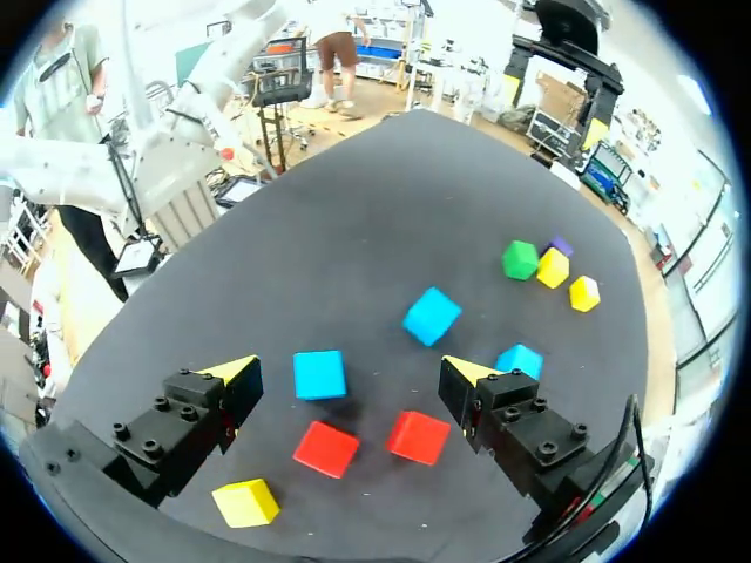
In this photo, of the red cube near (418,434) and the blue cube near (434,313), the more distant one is the blue cube.
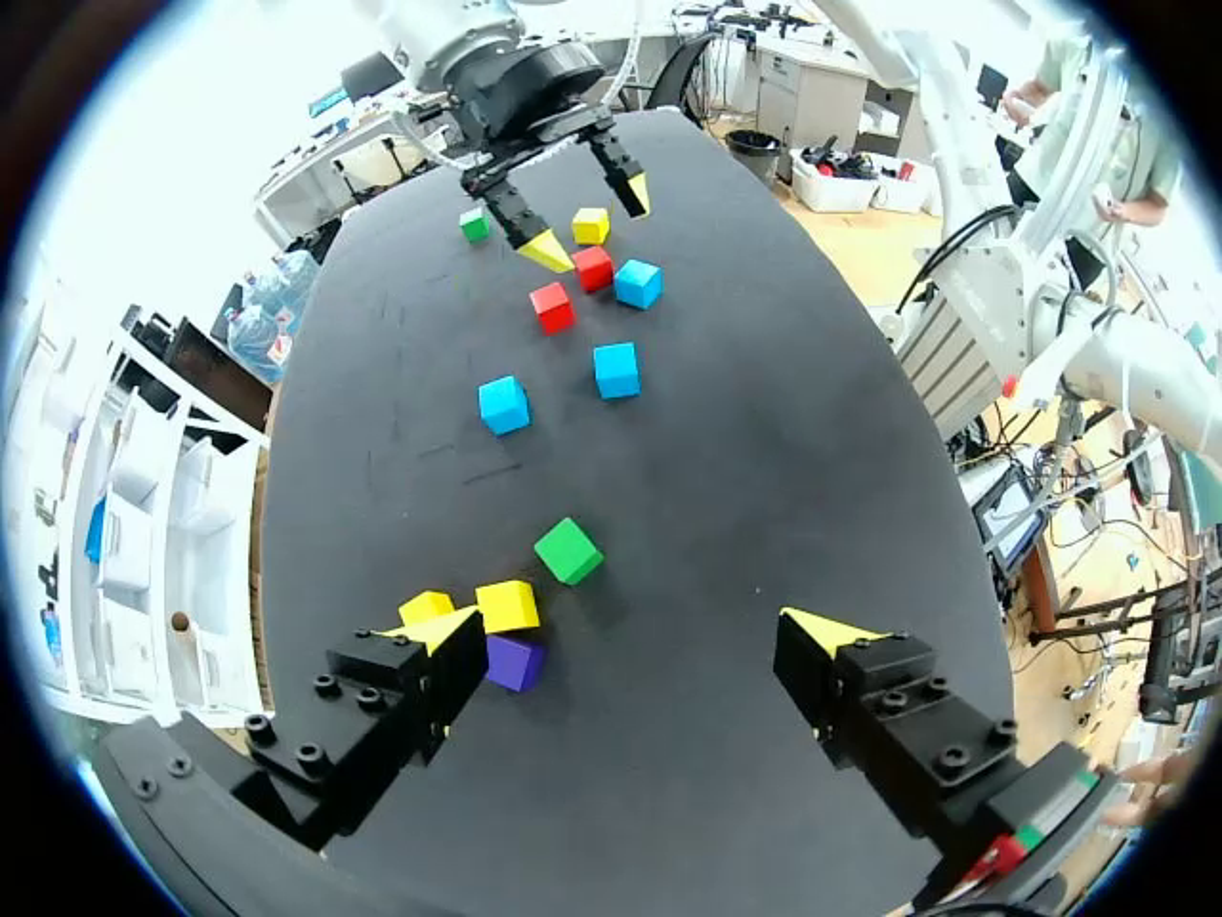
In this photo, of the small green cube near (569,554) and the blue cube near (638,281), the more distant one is the blue cube.
